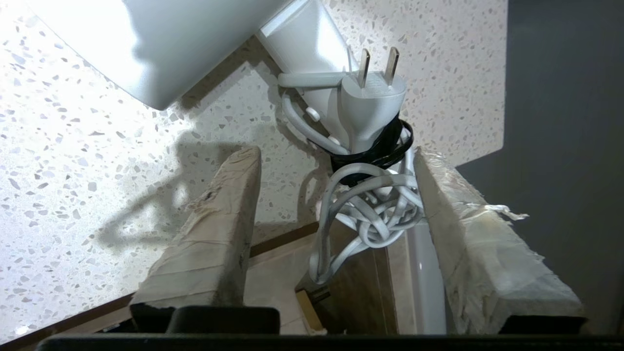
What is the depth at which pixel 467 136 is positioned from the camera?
259 mm

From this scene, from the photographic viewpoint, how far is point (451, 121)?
246 millimetres

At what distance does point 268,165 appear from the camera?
19.9cm

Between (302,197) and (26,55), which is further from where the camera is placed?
(302,197)

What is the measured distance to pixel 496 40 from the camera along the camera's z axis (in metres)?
0.236

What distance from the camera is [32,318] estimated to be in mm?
183

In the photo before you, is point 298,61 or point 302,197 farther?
point 302,197

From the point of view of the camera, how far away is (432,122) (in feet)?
0.786

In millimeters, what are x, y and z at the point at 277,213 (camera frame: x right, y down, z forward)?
(-24, 25, 212)

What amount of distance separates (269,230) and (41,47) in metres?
0.155

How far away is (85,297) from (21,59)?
0.137m

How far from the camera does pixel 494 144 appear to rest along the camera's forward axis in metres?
0.276

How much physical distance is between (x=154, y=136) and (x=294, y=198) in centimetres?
9.3

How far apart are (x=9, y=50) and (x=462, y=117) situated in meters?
0.280

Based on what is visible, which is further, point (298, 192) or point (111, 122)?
point (298, 192)

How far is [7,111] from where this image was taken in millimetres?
148

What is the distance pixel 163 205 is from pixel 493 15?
0.265 m

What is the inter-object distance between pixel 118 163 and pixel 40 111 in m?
0.042

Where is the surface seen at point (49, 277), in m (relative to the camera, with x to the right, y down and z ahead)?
(-0.153, 0.059, 0.179)

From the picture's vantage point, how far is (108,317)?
7.88 inches

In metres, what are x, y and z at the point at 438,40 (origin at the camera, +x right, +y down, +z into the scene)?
(0.089, -0.096, 0.218)
